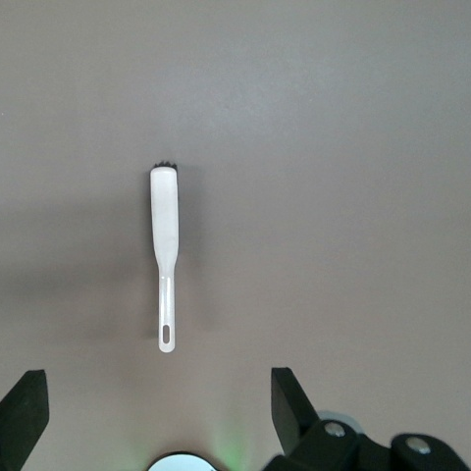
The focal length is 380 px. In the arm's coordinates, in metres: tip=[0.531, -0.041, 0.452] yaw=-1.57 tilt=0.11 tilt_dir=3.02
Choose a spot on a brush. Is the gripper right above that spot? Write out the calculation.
Brush: pixel (164, 227)
Where the gripper would land: (179, 210)
Offset right in the picture ≈ -0.022 m
Offset up in the picture ≈ -0.019 m
Picture right, in the arm's axes = (cos(yaw), sin(yaw)) = (cos(-1.57), sin(-1.57)) = (0.001, -1.000)
Picture up, in the arm's axes = (-sin(yaw), cos(yaw)) = (1.000, 0.001)
Move = offset right × picture right + offset up × picture up = -0.022 × (0.001, -1.000) + (-0.019) × (1.000, 0.001) = (-0.019, 0.022) m
New position = tip + move = (0.531, -0.041) + (-0.019, 0.022) = (0.512, -0.019) m
Distance to move = √((-0.019)² + 0.022²) = 0.029 m
Lined up (within 0.02 m)? 0.029 ≥ 0.02, so no
